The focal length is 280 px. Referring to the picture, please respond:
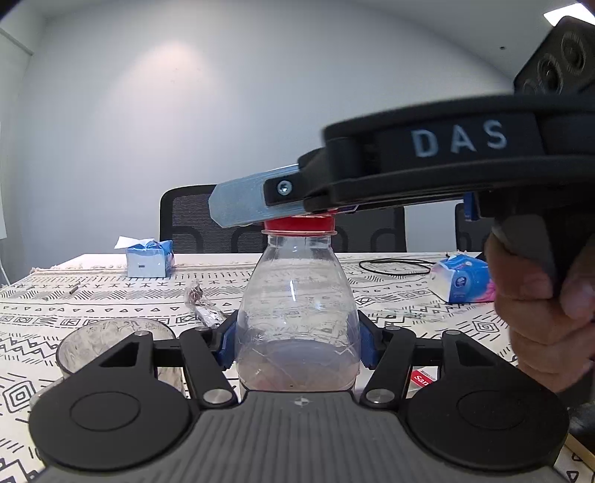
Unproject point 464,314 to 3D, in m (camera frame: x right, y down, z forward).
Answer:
(0.291, 0.108, 0.416)

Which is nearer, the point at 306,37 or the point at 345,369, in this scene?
the point at 345,369

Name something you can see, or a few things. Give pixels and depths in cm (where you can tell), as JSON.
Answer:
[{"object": "blue tissue box", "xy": [148, 260], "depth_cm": 57.4}, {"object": "clear plastic bottle", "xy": [297, 297]}, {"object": "tissue pack", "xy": [464, 279], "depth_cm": 46.0}, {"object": "empty clear cup", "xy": [90, 342]}, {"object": "red cap", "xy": [297, 223], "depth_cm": 10.5}, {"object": "crumpled wrapper", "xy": [200, 301]}]

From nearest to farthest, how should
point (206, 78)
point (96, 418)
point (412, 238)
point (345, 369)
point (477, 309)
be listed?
point (96, 418) < point (345, 369) < point (477, 309) < point (206, 78) < point (412, 238)

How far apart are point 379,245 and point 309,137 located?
36.11 inches

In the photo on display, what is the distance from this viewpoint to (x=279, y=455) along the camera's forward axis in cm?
4.4

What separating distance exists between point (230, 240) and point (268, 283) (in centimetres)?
96.4

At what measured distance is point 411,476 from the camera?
36mm

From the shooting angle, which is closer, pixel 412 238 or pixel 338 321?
pixel 338 321

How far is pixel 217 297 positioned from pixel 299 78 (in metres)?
1.740

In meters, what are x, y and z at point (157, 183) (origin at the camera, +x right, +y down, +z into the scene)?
(-0.890, -0.434, 1.539)

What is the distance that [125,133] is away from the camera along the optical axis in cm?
142.4

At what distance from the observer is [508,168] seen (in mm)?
44

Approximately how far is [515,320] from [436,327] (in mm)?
316

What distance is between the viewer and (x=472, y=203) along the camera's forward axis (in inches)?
3.51

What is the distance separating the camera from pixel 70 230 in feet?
4.559

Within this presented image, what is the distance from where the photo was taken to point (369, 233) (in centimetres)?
126.3

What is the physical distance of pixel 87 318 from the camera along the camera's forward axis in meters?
0.330
